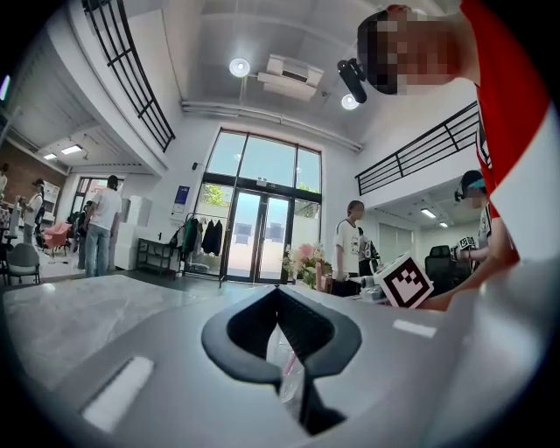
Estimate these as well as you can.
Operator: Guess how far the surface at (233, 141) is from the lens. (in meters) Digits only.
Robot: 3.67
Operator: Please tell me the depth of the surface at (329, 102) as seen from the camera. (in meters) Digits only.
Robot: 3.40
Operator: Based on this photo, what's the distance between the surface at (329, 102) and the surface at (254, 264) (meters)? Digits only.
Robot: 5.66
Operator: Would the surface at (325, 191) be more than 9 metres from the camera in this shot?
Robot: nope
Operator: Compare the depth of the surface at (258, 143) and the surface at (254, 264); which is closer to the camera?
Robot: surface at (254, 264)
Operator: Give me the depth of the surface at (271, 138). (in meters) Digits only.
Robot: 3.98
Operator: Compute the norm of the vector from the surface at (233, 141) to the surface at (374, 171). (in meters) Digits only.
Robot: 4.59
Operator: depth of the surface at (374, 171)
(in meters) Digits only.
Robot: 3.50
